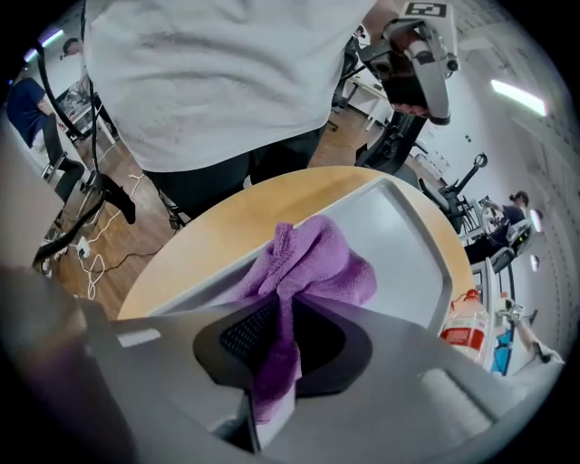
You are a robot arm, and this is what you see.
Prompt: Please tell me the depth of the purple cloth @ (313, 264) as seen from the camera. Reply in plain English.
Response: Seen from the camera, the purple cloth @ (313, 264) lies at a depth of 4.4 inches.

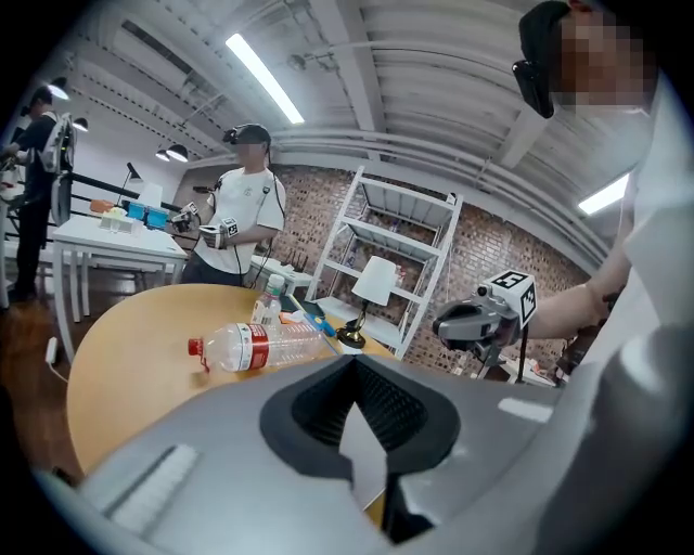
Prompt: Please tell me the depth of the plastic bottle @ (260, 345) as seen from the camera. Reply in plain English.
Response: Seen from the camera, the plastic bottle @ (260, 345) lies at a depth of 11.9 inches.

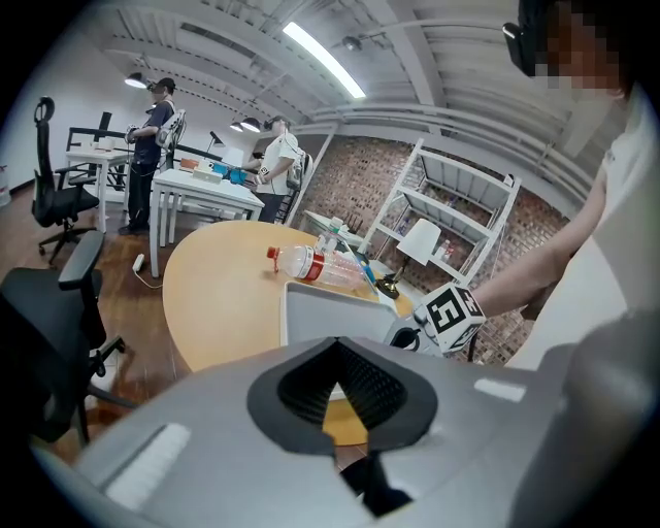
Prompt: Please tell me the depth of the tray @ (331, 316) as seen from the camera. Reply in plain English.
Response: Seen from the camera, the tray @ (331, 316) lies at a depth of 14.4 inches.

